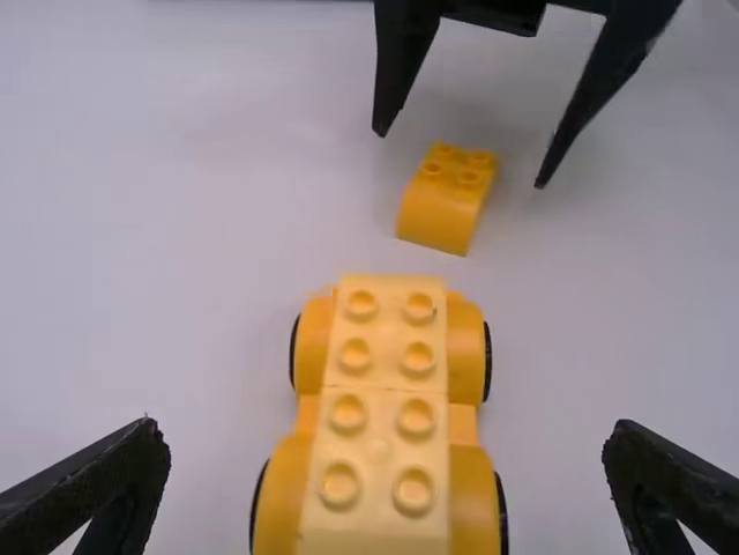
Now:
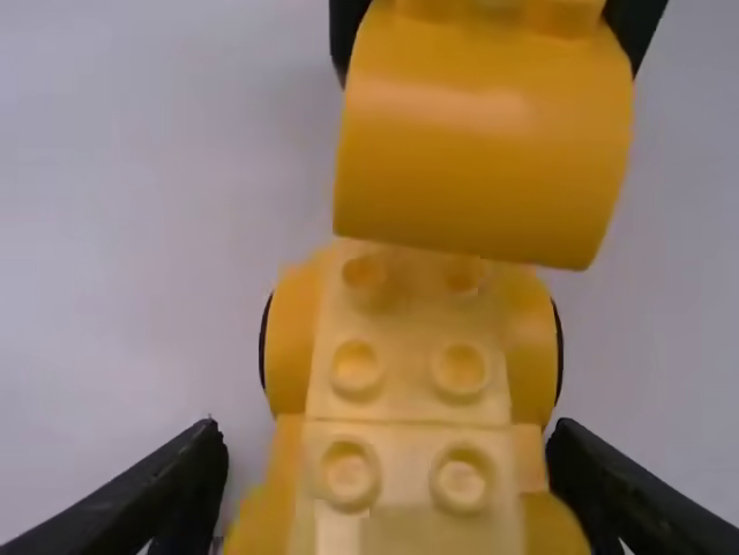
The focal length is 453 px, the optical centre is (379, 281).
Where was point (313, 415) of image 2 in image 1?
[328, 384]
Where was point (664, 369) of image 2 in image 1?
[577, 390]
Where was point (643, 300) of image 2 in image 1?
[568, 340]
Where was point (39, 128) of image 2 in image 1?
[128, 185]
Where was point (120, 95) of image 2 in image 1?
[189, 163]
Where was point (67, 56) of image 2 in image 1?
[150, 130]
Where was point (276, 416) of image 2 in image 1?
[299, 396]
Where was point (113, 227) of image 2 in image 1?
[182, 263]
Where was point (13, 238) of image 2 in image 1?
[108, 267]
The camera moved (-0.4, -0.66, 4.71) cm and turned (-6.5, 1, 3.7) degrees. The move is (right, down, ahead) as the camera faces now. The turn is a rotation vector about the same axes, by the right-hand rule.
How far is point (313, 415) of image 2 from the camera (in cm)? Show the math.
Same point in image 1: (328, 384)
Lens distortion: small
With the camera's turn undone = (328, 384) rotated by (6.5, -1, -3.7) degrees = (326, 335)
Shift in y = 335 − 415 = -80 px
Pixels from centre = 335 − 281 = 54 px
Depth = (focal length × move down − pixels from centre × move ahead) ÷ shift = (453 × (-0.66) − 54 × 4.71) ÷ (-80) = (-298.98 − 254.34) ÷ (-80) = -553.32 ÷ (-80) = 6.9 cm
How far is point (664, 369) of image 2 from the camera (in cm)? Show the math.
Same point in image 1: (577, 390)
Lens distortion: small
With the camera's turn undone = (577, 390) rotated by (6.5, -1, -3.7) degrees = (569, 324)
Shift in x = 569 − 664 = -95 px
Pixels from centre = 569 − 379 = 190 px
Depth = (focal length × move right − pixels from centre × move ahead) ÷ shift = (453 × (-0.4) − 190 × 4.71) ÷ (-95) = (-181.2 − 894.9) ÷ (-95) = -1076.1 ÷ (-95) = 11.3 cm
